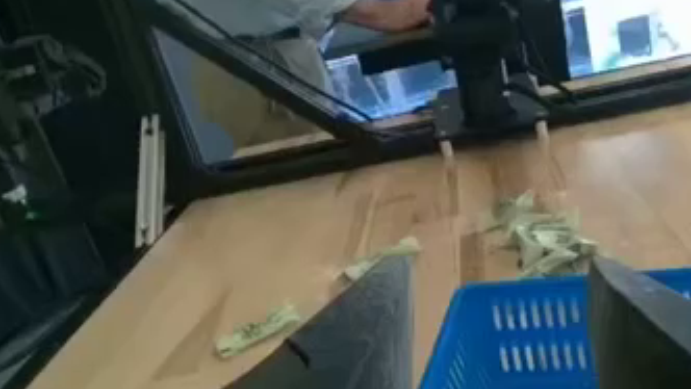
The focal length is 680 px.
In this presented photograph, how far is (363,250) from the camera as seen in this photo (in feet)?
1.831

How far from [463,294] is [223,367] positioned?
0.177 metres

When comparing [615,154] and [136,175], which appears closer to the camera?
[615,154]

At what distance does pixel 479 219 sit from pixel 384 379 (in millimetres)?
486

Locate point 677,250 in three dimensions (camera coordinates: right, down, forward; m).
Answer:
(0.223, 0.038, 0.428)

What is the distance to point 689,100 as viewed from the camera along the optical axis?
68.3 centimetres

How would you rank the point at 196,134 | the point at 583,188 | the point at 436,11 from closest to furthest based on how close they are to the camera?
the point at 583,188 < the point at 436,11 < the point at 196,134

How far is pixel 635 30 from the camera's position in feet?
7.856

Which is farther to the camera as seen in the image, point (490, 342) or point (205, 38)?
point (205, 38)

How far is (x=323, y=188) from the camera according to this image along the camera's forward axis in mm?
725

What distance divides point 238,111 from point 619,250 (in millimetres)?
590

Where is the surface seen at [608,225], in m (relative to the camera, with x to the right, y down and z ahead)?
(0.197, 0.023, 0.483)

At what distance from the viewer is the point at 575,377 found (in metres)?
0.343

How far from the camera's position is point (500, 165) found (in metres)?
0.655

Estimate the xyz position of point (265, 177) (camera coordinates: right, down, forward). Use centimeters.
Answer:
(-8.8, -2.0, 80.0)

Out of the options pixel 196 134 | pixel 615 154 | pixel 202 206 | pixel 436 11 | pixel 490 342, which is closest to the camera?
pixel 490 342

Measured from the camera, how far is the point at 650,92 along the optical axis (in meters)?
0.701

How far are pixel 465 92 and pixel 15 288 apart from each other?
216.8cm

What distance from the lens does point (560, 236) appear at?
0.484 m

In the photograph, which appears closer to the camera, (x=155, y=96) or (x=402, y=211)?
(x=402, y=211)

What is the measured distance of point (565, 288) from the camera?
0.346 m

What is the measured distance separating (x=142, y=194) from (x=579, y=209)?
0.477 m

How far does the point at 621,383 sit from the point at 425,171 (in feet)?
1.994
